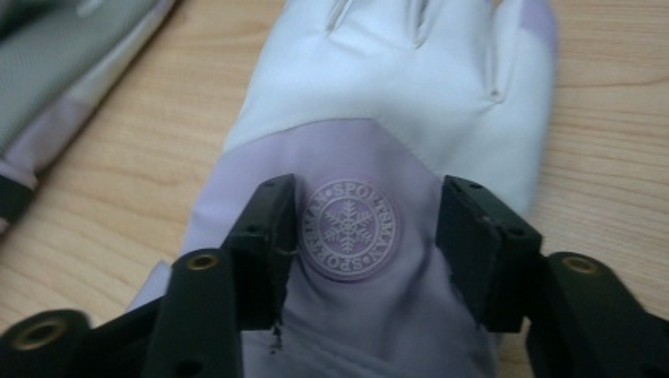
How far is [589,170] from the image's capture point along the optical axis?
0.124m

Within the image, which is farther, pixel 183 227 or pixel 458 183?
pixel 183 227

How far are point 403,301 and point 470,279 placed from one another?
2.0 cm

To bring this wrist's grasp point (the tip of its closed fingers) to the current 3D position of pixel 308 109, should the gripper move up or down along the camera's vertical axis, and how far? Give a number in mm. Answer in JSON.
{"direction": "up", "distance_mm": 32}

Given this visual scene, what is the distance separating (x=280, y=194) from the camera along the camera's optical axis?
8.7 cm

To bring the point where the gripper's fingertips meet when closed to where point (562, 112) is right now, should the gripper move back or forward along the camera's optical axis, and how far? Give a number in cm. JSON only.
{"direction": "forward", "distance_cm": 2.2}

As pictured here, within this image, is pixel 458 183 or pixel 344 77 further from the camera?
pixel 344 77

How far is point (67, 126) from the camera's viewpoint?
0.157 m

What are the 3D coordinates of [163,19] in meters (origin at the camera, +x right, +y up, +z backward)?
(-0.094, 0.093, -0.188)

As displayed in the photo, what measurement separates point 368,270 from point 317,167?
1.29 inches

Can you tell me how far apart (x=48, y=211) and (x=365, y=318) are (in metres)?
0.152

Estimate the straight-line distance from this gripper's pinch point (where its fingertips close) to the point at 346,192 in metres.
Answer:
0.016

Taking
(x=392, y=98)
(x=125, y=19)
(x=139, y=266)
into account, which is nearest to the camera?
(x=392, y=98)

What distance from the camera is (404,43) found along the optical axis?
0.386 feet

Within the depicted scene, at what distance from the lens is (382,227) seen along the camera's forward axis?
9.7 centimetres

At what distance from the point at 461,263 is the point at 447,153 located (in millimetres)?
39

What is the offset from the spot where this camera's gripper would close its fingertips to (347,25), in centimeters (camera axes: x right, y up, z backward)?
(-0.4, 6.5, -1.0)

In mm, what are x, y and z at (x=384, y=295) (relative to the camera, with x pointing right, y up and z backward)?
(13, -28, -89)

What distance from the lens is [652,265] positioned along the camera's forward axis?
0.109 meters

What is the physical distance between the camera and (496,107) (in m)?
0.115

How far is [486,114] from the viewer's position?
11.3 cm

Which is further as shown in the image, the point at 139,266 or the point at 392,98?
the point at 139,266

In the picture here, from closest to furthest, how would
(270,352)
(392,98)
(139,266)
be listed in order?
(270,352), (392,98), (139,266)

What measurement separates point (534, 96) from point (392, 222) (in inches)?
2.73

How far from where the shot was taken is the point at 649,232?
113mm

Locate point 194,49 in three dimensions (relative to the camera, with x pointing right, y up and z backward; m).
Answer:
(-0.074, 0.074, -0.182)
